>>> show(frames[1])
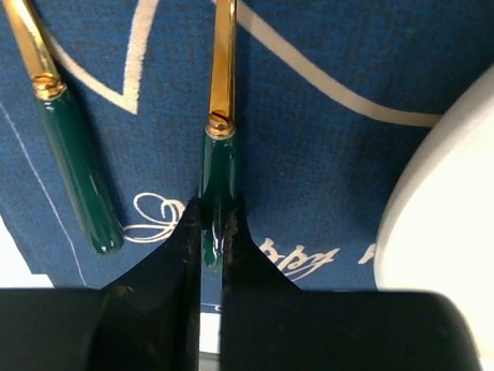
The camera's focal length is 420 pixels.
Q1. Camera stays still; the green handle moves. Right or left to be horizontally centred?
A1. Right.

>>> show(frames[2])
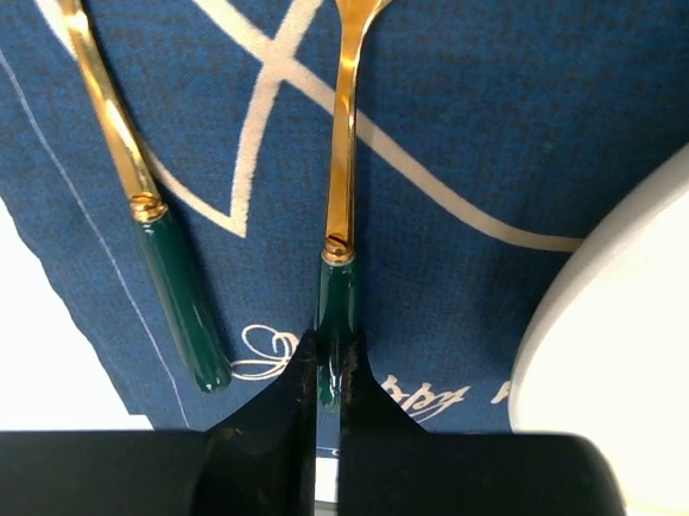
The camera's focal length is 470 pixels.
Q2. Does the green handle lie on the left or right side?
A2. Left.

